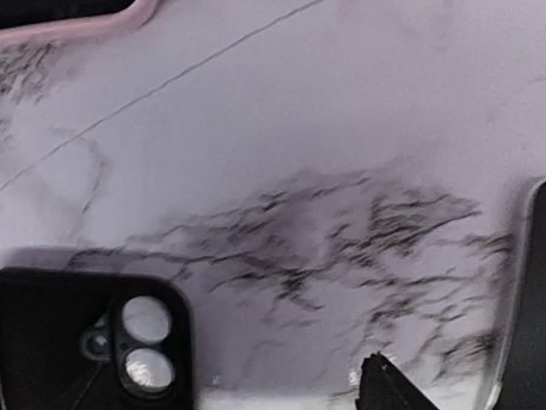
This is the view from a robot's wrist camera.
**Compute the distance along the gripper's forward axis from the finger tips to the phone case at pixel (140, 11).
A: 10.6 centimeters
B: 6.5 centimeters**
B

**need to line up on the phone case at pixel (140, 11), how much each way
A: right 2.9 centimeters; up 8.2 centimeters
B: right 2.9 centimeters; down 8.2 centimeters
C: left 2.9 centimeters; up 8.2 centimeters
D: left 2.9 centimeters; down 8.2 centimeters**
C

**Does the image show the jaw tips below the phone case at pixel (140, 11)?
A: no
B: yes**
B

